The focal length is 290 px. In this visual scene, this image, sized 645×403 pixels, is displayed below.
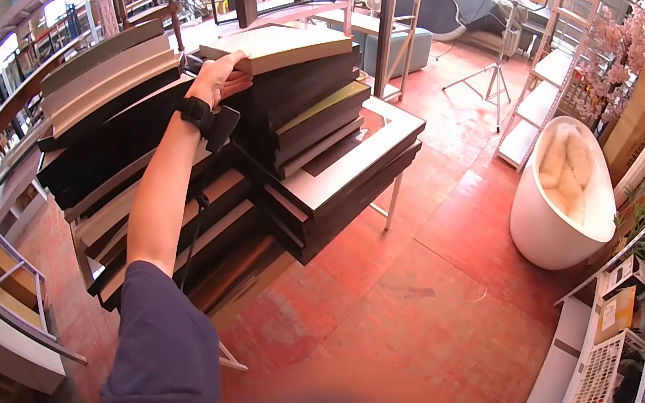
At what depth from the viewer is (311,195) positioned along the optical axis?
0.705m

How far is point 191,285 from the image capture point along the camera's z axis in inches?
28.80

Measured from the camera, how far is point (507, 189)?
1976 millimetres

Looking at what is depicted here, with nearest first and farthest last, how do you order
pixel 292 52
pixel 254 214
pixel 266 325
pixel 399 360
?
pixel 292 52 < pixel 254 214 < pixel 399 360 < pixel 266 325

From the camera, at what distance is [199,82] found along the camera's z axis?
14.00 inches

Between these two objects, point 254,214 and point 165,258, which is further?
point 254,214

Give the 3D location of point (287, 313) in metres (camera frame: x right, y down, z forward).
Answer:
(-0.219, 0.649, 1.562)

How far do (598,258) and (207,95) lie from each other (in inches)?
101.73

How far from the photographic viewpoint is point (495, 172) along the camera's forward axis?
210.7cm

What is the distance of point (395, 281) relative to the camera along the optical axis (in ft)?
5.487

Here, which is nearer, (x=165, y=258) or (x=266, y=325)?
(x=165, y=258)

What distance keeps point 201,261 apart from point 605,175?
262.4 cm

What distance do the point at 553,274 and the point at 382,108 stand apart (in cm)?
173.5

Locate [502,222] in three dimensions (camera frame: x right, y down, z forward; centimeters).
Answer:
(133.0, 16.0, 180.5)

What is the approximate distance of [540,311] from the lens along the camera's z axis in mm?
1327

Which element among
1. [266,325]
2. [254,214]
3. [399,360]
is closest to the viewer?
[254,214]

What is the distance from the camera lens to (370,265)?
5.669 feet

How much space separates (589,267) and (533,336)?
869 millimetres

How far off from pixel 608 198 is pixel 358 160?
6.341 ft

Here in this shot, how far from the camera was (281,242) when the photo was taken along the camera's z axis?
896 mm

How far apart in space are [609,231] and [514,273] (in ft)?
2.417

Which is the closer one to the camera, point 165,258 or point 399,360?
point 165,258

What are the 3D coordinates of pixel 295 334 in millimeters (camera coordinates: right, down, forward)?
(-169, 740, 1472)
